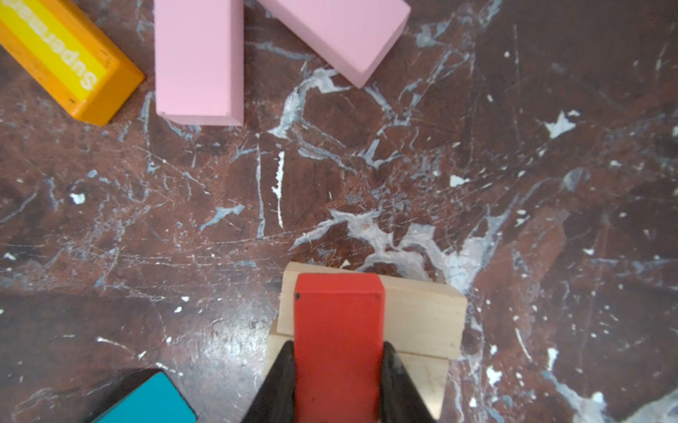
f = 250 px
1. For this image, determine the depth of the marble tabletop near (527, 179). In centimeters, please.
11.4
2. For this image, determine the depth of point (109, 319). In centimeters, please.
11.7
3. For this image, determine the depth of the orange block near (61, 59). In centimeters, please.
9.4
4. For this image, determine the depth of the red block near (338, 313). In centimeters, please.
8.2
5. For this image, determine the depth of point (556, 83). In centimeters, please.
11.1
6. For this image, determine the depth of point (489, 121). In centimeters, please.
11.2
